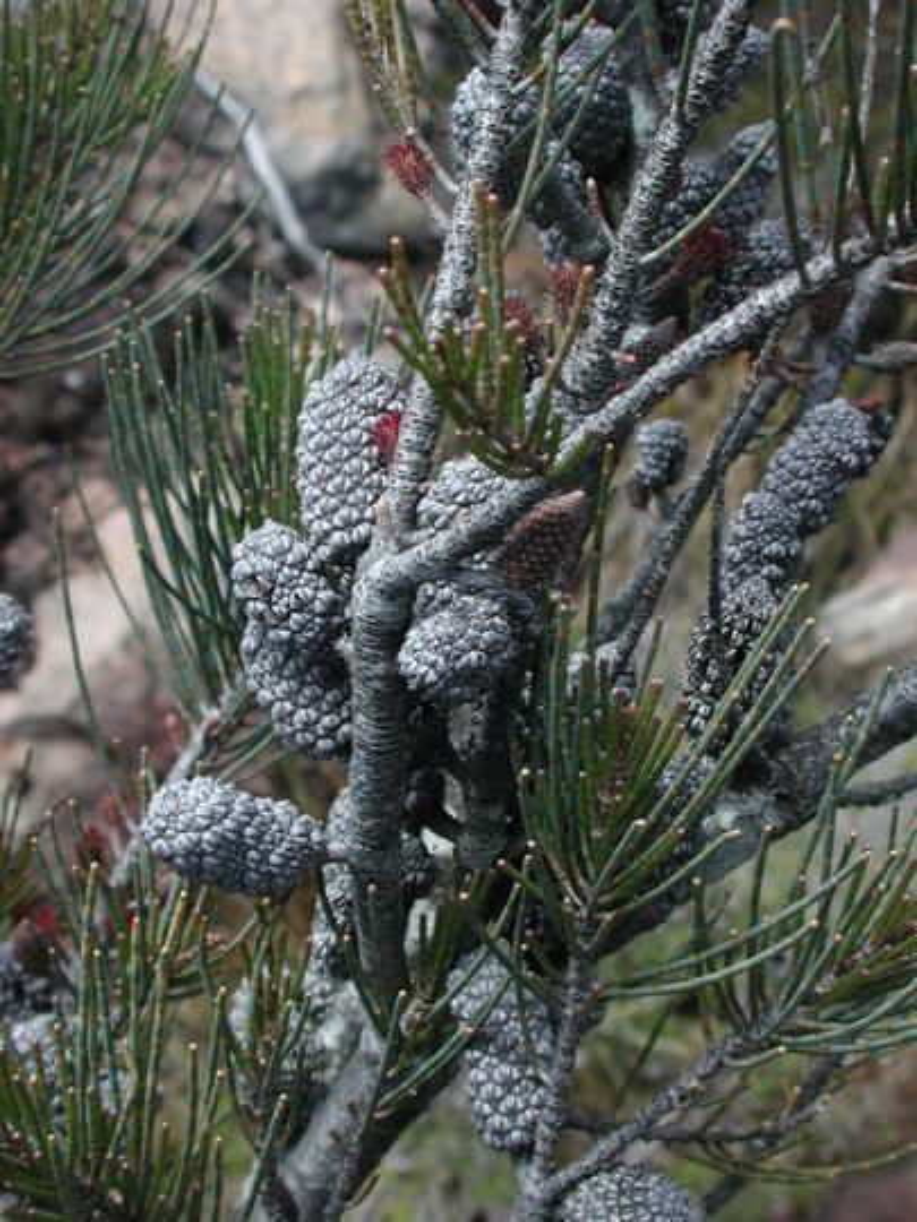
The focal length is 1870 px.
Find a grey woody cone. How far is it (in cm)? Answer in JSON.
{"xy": [293, 641], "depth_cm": 26.8}
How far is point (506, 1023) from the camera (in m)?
0.289
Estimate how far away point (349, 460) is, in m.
0.265
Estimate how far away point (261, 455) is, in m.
0.351
